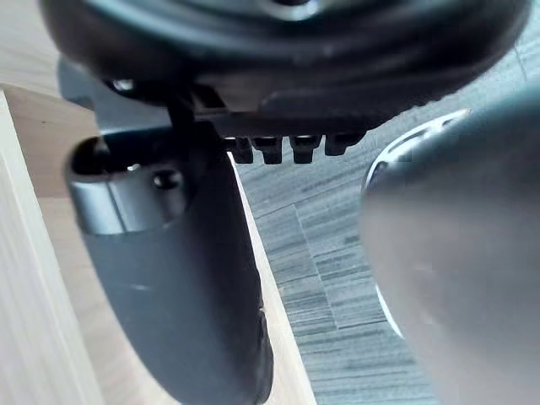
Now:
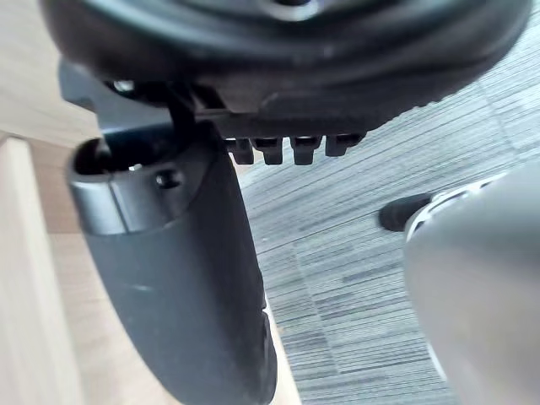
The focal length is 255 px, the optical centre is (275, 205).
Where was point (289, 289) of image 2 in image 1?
[291, 251]
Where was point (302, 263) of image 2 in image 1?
[304, 225]
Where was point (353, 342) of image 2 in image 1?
[353, 300]
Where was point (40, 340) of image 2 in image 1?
[37, 306]
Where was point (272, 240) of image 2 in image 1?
[274, 202]
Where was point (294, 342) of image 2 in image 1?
[295, 301]
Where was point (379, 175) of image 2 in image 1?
[388, 133]
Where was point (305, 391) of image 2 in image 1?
[304, 346]
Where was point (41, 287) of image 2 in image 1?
[33, 251]
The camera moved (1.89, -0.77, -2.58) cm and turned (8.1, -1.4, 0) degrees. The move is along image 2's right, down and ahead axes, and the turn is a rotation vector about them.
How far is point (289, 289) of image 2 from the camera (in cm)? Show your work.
Same point in image 1: (291, 251)
Lens distortion: small
With the camera's turn undone = (291, 251) rotated by (-8.1, 1.4, 0) degrees = (298, 290)
Shift in x = 298 − 289 = 9 px, too small to triangulate
Depth ≈ 65.8 cm
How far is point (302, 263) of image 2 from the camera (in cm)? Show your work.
Same point in image 1: (304, 225)
Lens distortion: small
With the camera's turn undone = (304, 225) rotated by (-8.1, 1.4, 0) degrees = (311, 262)
Shift in x = 311 − 302 = 9 px, too small to triangulate
Depth ≈ 65.0 cm
